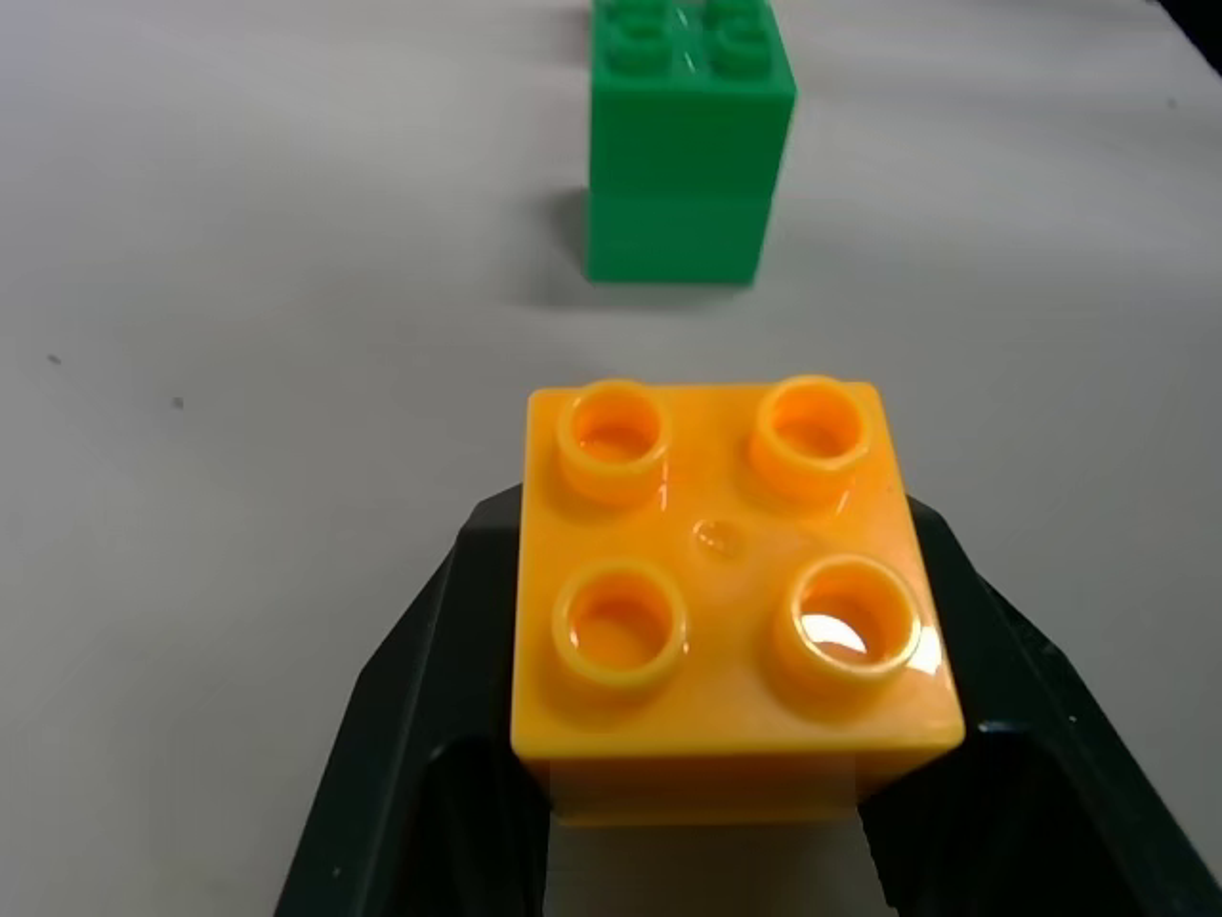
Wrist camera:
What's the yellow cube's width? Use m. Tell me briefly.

The yellow cube: about 0.035 metres.

